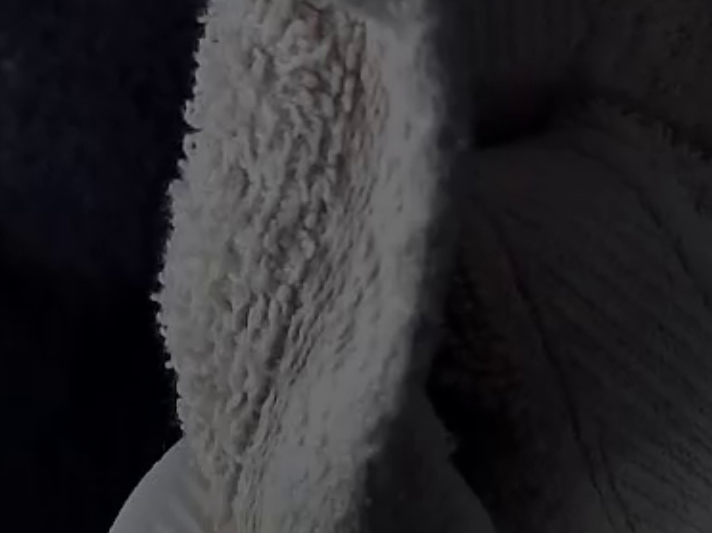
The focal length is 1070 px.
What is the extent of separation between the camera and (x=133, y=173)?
281mm

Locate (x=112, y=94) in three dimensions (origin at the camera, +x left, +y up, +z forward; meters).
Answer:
(0.068, 0.048, 0.289)

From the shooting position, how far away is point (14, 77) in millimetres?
320

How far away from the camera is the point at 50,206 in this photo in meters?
0.301

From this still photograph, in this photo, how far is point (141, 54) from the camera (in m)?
0.284

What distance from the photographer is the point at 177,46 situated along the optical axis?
0.906 ft

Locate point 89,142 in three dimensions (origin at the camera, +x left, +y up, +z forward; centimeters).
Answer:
(7.5, 3.5, 29.3)

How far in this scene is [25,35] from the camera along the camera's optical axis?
320mm

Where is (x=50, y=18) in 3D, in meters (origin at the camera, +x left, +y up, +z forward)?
(0.095, 0.078, 0.313)

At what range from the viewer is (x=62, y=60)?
0.306 metres

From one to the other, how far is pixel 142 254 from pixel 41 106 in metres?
0.070

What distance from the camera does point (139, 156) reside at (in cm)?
27.9

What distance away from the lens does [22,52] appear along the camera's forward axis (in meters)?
0.320
